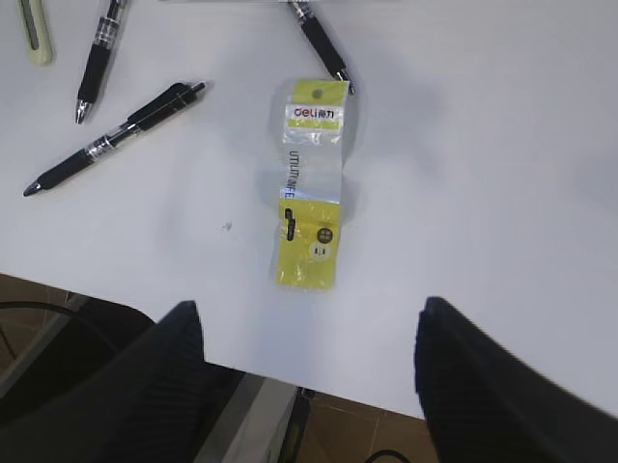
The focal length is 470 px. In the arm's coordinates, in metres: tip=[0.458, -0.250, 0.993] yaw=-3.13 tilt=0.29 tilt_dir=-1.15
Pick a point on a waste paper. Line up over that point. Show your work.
Waste paper: pixel (311, 198)
Spot straight below the gripper: (333, 207)
Offset right in the image ~ -0.015 m
Offset up in the image ~ 0.005 m
Image right, in the arm's axes = (cos(yaw), sin(yaw)) = (cos(-3.13), sin(-3.13)) = (-1.000, -0.012)
Image up, in the arm's axes = (-sin(yaw), cos(yaw)) = (0.012, -1.000)
Move = offset right * image right + offset up * image up = -0.015 * (-1.000, -0.012) + 0.005 * (0.012, -1.000) = (0.015, -0.005) m
Target = tip + move = (0.458, -0.250) + (0.015, -0.005) = (0.473, -0.255) m
Length of the move = sqrt(0.015**2 + (-0.005)**2) = 0.016 m
Lined up to begin with (within 0.02 m)? 0.016 < 0.02, so yes
